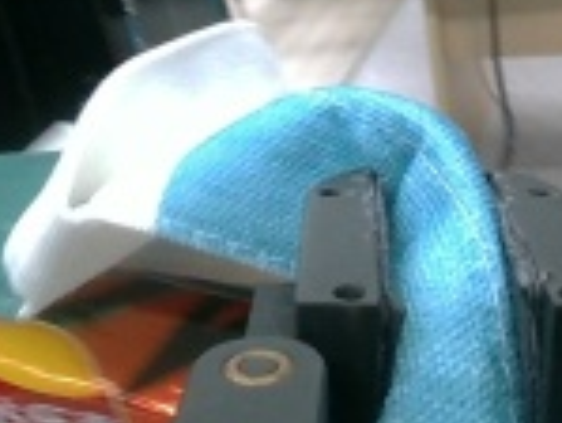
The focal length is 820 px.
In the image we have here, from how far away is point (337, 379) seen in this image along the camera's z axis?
8.1cm

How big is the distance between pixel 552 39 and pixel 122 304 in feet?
4.797

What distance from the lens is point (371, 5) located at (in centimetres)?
301.8

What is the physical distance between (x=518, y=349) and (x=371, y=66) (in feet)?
8.193

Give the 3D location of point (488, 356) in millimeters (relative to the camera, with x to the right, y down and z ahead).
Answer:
(22, 15, 84)

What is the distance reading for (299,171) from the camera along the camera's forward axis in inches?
5.42

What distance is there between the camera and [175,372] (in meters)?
0.200

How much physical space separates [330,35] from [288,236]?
9.152ft

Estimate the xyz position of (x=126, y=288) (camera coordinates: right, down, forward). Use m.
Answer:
(-0.037, 0.019, 0.210)

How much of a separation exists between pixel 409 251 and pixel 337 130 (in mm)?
37

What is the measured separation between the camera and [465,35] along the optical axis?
1.570 m

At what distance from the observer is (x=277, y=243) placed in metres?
0.141

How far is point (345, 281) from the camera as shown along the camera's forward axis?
0.277 feet

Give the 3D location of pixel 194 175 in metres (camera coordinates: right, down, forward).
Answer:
(-0.015, -0.006, 0.148)

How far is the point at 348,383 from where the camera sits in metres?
0.081

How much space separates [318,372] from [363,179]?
50 mm

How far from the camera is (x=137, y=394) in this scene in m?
0.199

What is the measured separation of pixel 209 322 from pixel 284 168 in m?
0.075
